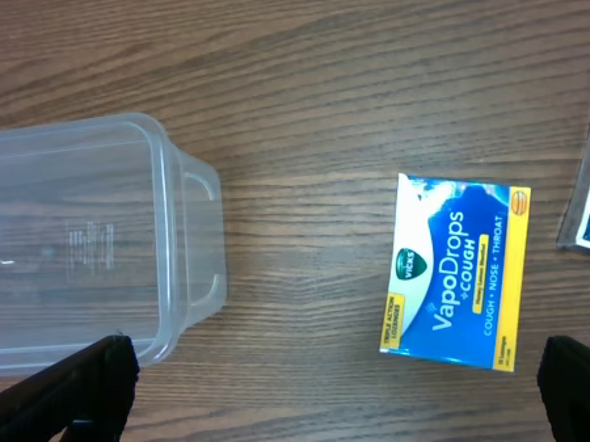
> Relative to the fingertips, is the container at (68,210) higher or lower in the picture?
The container at (68,210) is higher in the picture.
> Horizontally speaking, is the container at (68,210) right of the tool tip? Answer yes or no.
no
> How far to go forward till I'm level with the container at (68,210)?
23.3 centimetres more.
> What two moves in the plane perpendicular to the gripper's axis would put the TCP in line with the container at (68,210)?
You'd move 21.2 centimetres to the left and 7.4 centimetres down.
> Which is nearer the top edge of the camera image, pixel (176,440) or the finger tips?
The finger tips are closer to the top edge than pixel (176,440).
